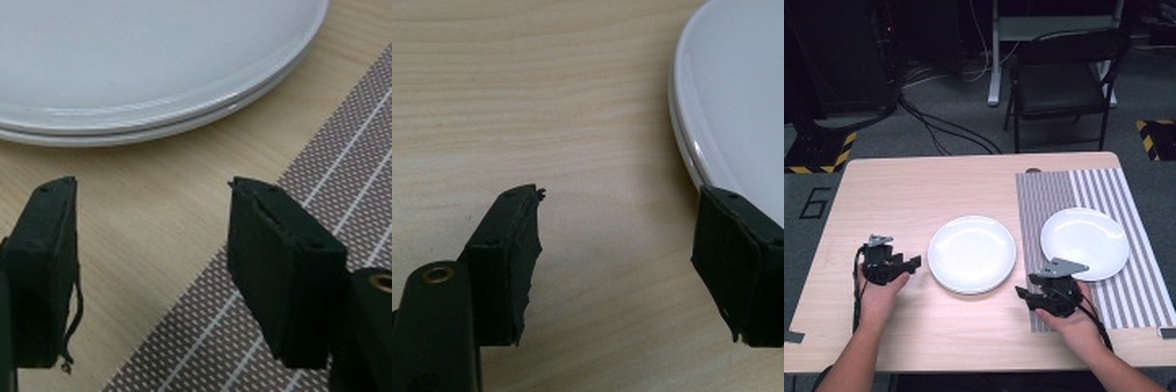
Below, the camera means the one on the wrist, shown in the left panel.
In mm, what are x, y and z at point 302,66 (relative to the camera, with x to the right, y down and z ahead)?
(46, -58, 200)

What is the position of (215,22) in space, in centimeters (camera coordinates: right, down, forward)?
(0.8, -8.3, 20.8)

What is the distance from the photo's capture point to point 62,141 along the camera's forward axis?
0.486 feet

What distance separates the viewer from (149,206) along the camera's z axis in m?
0.155

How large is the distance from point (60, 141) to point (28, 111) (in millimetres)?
19

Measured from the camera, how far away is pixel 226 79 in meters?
0.171

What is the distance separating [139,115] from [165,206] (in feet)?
0.110

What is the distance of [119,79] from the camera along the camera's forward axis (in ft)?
0.603

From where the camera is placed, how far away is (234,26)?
0.205 m

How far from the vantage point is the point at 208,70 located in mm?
184

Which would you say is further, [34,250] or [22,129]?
[22,129]

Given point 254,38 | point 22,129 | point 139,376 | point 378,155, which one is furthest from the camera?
point 254,38

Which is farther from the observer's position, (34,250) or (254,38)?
(254,38)

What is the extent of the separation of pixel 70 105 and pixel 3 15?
8.2 centimetres

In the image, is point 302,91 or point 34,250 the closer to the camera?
point 34,250

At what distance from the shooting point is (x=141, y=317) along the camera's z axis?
133 millimetres

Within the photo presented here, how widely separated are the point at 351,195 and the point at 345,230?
0.050 ft

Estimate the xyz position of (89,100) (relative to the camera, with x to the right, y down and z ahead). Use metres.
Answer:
(-0.044, -0.040, 0.174)

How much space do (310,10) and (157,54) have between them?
6.6 cm

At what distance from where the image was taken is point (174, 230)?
0.492 ft

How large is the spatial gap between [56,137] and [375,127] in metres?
0.123

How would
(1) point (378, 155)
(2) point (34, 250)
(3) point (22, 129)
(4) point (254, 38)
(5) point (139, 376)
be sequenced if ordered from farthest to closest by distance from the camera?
(4) point (254, 38) → (1) point (378, 155) → (3) point (22, 129) → (5) point (139, 376) → (2) point (34, 250)

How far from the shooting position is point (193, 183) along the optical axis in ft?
0.530
